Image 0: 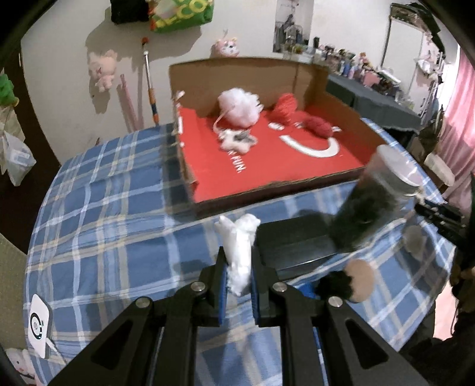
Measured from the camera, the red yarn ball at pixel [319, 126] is 33.2 centimeters away.
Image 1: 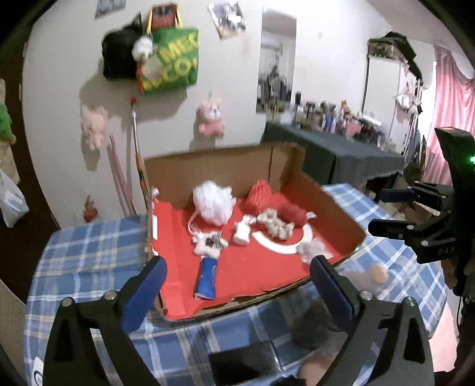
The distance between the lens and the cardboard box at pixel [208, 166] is 37.2 centimeters.
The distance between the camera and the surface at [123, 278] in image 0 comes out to 16.6 centimeters.
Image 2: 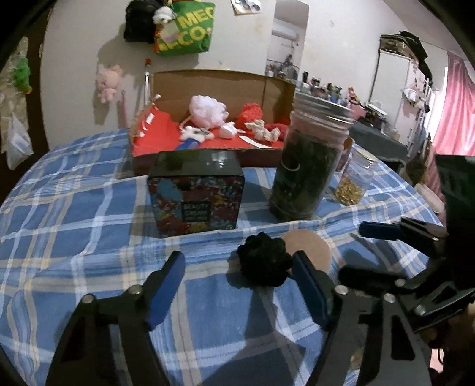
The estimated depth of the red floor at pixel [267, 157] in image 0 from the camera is 28.7 centimeters.
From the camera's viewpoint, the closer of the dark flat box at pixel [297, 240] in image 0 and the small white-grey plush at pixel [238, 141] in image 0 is the dark flat box.
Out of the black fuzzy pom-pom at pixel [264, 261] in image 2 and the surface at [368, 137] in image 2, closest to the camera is the black fuzzy pom-pom at pixel [264, 261] in image 2.
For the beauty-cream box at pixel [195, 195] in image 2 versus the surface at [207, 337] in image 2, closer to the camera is the surface at [207, 337] in image 2.
